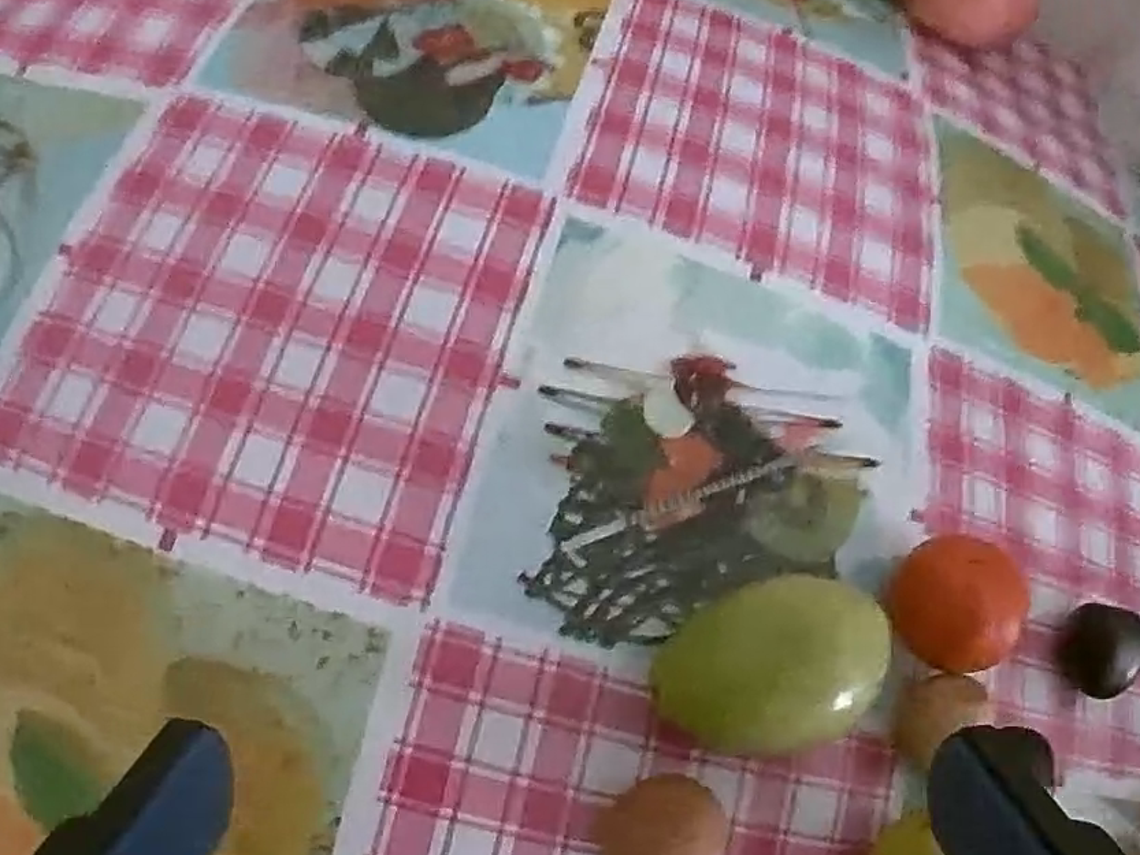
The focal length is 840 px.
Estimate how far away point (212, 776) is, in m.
0.096
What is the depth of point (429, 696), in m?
0.176
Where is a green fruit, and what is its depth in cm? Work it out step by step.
Location: (775, 668)
Endpoints: (771, 579), (771, 753)
Apparent size = 753 - 579 = 174 px
True size: about 3.6 cm
Depth = focal length * true size / apparent size = 840 * 3.6 / 174 = 17.4 cm
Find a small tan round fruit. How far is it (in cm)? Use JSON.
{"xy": [661, 835], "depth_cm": 15.6}
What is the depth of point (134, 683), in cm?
16.0
